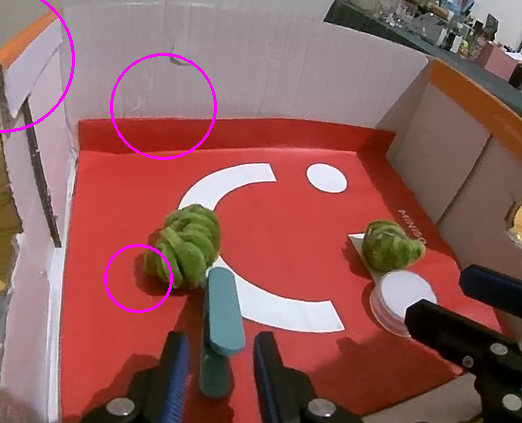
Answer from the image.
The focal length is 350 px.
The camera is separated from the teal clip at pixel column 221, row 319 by 0.124 meters.
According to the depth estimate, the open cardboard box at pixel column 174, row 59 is 0.206 meters from the camera.
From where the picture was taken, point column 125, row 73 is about 0.199 meters away.
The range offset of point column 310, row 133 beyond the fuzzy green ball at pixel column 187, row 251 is 0.125 meters.
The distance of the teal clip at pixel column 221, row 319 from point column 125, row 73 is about 0.166 meters.
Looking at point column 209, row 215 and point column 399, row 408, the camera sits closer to point column 399, row 408.
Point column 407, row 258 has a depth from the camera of 0.187 meters.
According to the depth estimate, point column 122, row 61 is 0.193 meters from the camera.
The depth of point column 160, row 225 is 0.192 meters.
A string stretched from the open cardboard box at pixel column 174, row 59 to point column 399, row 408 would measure 0.235 meters.
